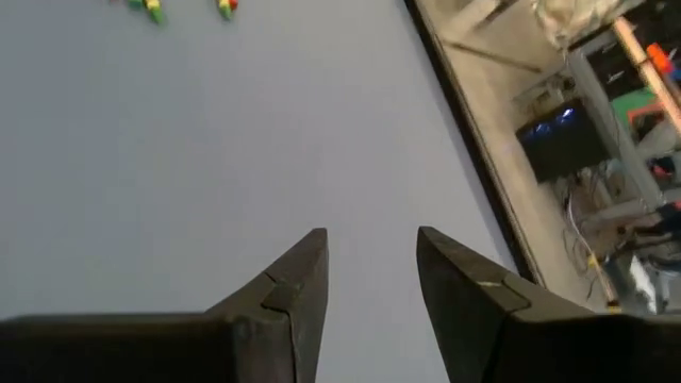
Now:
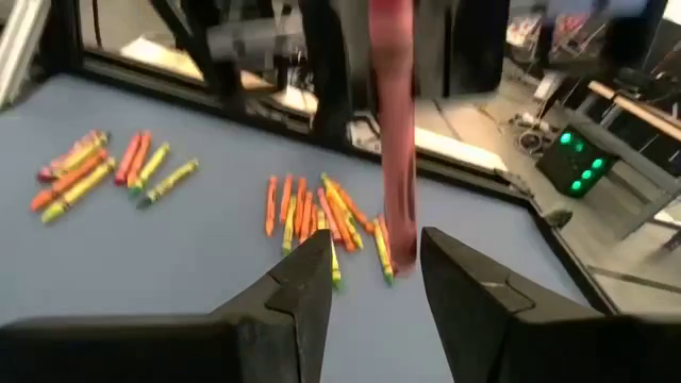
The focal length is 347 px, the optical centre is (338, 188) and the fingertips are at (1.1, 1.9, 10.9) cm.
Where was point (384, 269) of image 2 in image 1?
[219, 3]
